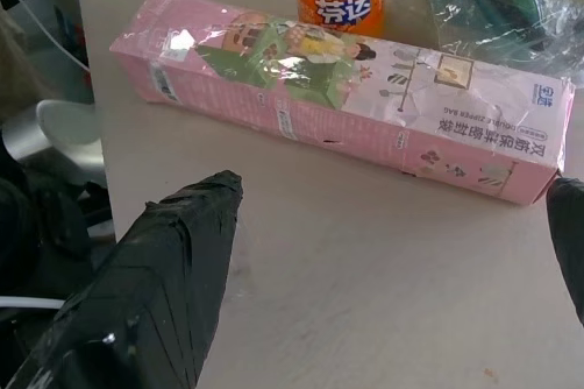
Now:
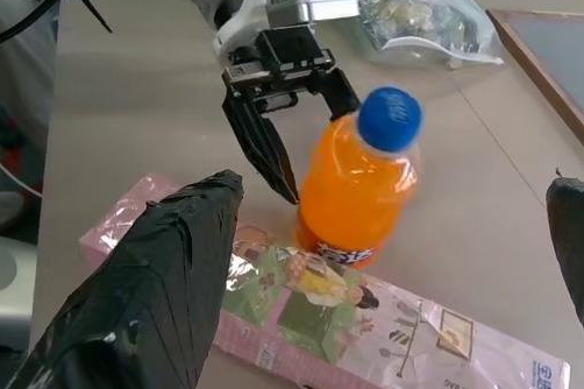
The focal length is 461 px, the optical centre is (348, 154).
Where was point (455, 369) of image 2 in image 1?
[453, 98]
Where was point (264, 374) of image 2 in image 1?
[289, 140]
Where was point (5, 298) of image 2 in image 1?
[93, 146]
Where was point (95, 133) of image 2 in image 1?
out of view
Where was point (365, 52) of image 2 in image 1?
out of view
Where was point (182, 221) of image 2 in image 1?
on the gripper
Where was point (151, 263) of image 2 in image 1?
on the gripper
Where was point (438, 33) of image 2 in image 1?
out of view
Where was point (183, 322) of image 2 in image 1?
on the gripper
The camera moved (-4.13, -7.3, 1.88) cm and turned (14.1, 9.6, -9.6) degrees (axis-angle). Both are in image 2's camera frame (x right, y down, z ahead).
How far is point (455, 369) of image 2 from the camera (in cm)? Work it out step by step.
Same point in image 1: (453, 98)
Lens distortion: small
Without the rotation = (453, 98) rotated by (-14.1, -9.6, 9.6) degrees = (372, 223)
Disparity in y = 223 − 369 = -146 px
Pixels from centre = 223 − 154 = 69 px
Depth = (focal length × move down − pixels from centre × move ahead) ÷ disparity = (461 × (-7.3) − 69 × 1.88) ÷ (-146) = (-3365.3 − 129.72) ÷ (-146) = -3495.02 ÷ (-146) = 23.9 cm
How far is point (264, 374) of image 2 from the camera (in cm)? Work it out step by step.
Same point in image 1: (289, 140)
Lens distortion: small
Without the rotation = (289, 140) rotated by (-14.1, -9.6, 9.6) degrees = (199, 239)
Disparity in y = 239 − 374 = -135 px
Pixels from centre = 239 − 154 = 85 px
Depth = (focal length × move down − pixels from centre × move ahead) ÷ disparity = (461 × (-7.3) − 85 × 1.88) ÷ (-135) = (-3365.3 − 159.8) ÷ (-135) = -3525.1 ÷ (-135) = 26.1 cm
